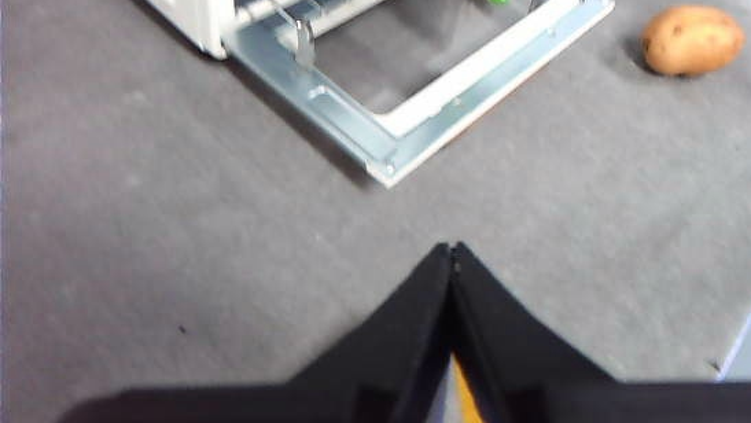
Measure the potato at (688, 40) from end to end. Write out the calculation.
True span ~ 9.1 cm
Edge pixels: (641, 40), (744, 40)
Span in the image = 744 - 641 = 103 px
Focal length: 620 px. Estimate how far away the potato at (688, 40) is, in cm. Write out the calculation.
Distance from the camera = focal length * true span / span in the image = 620 * 9.1 / 103 = 54.8 cm
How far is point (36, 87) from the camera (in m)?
0.420
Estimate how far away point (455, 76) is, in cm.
45.3
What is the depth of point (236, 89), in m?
0.457
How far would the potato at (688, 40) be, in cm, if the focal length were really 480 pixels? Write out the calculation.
Distance from the camera = focal length * true span / span in the image = 480 * 9.1 / 103 = 42.4 cm
